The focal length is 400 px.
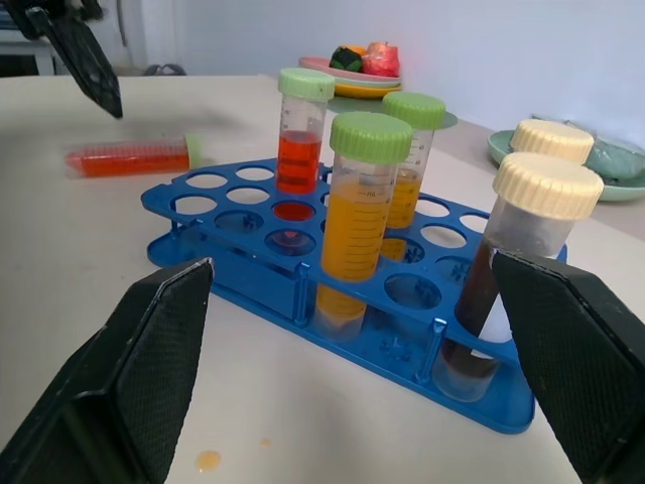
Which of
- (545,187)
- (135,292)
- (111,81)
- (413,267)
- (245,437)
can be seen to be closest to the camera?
(135,292)

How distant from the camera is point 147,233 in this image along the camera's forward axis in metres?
0.288

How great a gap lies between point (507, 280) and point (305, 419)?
119 mm

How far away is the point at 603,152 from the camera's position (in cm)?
45.4

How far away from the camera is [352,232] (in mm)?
187

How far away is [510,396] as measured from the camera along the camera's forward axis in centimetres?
19.8

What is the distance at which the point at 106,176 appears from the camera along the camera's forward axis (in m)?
0.359

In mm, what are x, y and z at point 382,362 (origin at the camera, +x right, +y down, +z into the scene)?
(34, 61, 206)

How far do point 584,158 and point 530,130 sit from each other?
27mm

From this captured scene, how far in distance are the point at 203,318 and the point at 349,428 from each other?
0.373 ft

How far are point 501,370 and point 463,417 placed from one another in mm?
41

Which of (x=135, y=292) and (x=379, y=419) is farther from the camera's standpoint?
(x=379, y=419)

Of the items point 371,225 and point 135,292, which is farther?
point 371,225

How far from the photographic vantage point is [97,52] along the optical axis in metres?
0.328

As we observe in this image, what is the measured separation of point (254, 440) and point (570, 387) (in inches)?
5.18

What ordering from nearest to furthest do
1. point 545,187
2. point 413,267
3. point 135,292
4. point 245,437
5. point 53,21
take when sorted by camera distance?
point 135,292
point 545,187
point 245,437
point 413,267
point 53,21

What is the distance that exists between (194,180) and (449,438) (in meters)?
0.267

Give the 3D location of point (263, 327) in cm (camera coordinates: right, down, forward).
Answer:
(-3.0, 4.7, 22.4)

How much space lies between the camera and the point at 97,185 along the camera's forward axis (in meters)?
0.344

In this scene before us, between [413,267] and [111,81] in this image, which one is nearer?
[413,267]

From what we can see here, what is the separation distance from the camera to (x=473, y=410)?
0.186m

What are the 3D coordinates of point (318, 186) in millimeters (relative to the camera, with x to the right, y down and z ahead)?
(2, -41, 287)

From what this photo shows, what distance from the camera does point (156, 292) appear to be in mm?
74
